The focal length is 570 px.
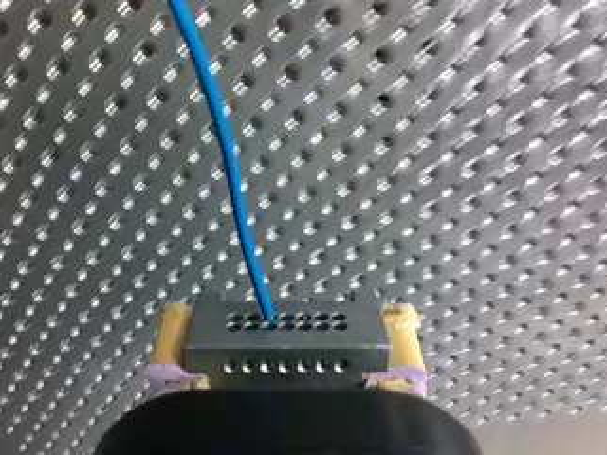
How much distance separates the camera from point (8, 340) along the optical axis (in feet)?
1.112

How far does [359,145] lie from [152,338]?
0.172m

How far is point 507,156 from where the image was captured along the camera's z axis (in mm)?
277

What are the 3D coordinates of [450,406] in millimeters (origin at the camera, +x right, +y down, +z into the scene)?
(96, 118, 376)

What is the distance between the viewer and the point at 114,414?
0.377 metres

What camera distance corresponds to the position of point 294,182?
0.282 m

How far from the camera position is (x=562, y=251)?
0.308m

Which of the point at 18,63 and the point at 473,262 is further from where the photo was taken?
the point at 473,262

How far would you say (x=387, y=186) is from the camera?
286 millimetres

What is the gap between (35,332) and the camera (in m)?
0.335

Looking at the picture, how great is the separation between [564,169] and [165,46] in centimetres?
19.4

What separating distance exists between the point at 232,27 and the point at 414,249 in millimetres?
145

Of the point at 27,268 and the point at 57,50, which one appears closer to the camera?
the point at 57,50

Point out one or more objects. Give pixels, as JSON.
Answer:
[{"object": "blue cable", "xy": [230, 162]}, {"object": "black connector", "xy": [285, 336]}]

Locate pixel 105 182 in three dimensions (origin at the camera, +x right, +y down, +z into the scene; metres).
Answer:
(-0.100, -0.022, 0.285)

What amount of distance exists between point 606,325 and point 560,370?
4.1 cm

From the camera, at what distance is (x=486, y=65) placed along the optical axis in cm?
25.3

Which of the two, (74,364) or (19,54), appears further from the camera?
(74,364)
